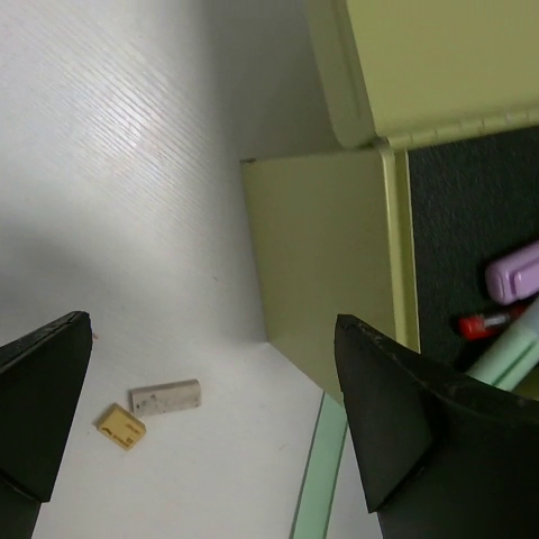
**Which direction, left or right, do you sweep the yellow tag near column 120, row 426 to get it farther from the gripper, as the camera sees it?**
left

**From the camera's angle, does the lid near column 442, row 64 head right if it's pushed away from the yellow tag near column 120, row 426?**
yes

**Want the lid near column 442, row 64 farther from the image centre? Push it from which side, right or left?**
left

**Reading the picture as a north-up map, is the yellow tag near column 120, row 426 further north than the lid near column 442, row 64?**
no

